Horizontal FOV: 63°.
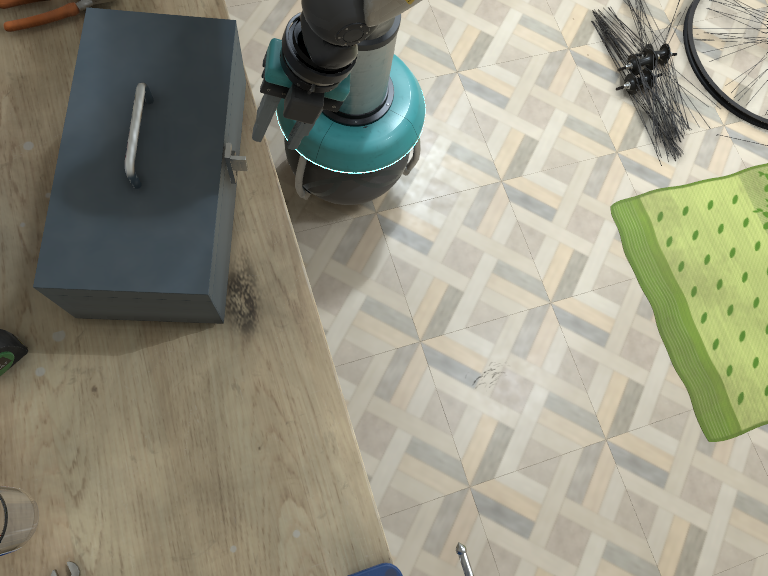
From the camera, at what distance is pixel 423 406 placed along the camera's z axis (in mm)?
1674

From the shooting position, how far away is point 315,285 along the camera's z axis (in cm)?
174.4

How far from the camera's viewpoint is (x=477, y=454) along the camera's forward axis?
1.651 meters

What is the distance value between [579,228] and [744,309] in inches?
21.20

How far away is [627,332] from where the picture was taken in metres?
1.802

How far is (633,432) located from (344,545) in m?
1.224

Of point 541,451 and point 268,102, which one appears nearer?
point 268,102

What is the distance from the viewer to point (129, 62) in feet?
2.470

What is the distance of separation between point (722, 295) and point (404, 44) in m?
1.246

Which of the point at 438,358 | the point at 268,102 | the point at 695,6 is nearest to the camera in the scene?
the point at 268,102

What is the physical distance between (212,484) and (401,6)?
21.87 inches

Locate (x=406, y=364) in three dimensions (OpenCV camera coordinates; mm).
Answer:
(61, 207, 1704)

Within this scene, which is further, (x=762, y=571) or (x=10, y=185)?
(x=762, y=571)

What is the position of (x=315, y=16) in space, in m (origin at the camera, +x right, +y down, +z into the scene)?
(-0.055, -0.219, 0.508)

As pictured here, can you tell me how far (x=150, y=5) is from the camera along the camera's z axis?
36.57 inches

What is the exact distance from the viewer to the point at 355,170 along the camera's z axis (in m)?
1.480

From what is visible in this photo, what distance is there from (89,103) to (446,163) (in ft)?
4.265

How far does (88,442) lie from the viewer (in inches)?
29.02

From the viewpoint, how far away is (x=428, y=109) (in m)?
1.957

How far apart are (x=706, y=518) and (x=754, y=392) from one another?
39.0 cm

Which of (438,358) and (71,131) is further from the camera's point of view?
(438,358)

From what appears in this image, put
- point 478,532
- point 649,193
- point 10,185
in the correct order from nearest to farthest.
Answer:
point 10,185, point 478,532, point 649,193

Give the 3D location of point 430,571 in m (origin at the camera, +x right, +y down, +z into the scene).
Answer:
(0.115, 0.699, 1.552)
